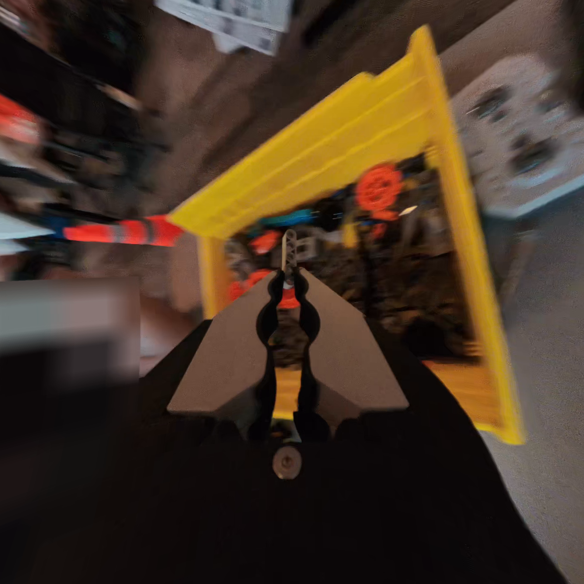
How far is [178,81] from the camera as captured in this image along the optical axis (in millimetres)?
1929

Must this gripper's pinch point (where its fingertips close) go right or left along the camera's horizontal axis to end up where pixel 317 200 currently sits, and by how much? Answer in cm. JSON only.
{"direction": "right", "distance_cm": 3.0}

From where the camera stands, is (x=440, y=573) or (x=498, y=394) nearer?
(x=440, y=573)

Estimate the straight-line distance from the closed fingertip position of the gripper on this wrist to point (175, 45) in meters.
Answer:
2.85

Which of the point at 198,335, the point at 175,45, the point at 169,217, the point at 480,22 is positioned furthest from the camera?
the point at 175,45

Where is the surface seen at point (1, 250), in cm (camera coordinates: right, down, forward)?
(-21.2, -3.0, 17.9)

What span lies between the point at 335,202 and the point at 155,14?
10.998 feet

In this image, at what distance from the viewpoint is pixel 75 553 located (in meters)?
0.04

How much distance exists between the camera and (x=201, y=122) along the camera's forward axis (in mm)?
1716

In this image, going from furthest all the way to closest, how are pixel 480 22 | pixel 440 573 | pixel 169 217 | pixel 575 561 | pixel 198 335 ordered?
pixel 480 22
pixel 169 217
pixel 575 561
pixel 198 335
pixel 440 573

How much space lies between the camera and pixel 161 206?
6.619 feet

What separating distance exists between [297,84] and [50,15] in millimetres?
2358

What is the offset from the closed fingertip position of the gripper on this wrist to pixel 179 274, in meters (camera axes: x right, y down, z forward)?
(-0.212, -0.020, 0.314)

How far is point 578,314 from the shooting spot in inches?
6.45

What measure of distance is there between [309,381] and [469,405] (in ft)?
0.39

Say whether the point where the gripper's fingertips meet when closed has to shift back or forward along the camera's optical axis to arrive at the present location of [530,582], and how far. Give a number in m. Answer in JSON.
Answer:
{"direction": "back", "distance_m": 0.115}

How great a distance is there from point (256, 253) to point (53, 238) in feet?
14.71

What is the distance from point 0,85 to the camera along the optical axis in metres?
1.31

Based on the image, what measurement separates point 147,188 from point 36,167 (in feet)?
8.05

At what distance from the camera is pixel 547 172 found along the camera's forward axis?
148 millimetres

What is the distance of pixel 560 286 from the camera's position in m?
0.17

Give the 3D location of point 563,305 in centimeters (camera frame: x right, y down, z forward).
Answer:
(18.6, 0.9, 16.8)

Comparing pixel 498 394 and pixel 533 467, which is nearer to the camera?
pixel 498 394

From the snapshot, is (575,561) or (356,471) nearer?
(356,471)

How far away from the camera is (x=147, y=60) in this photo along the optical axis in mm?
2284

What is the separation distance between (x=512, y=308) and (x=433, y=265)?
6.2 centimetres

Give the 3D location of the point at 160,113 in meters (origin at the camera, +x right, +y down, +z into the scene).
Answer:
(-1.130, -1.532, 2.100)
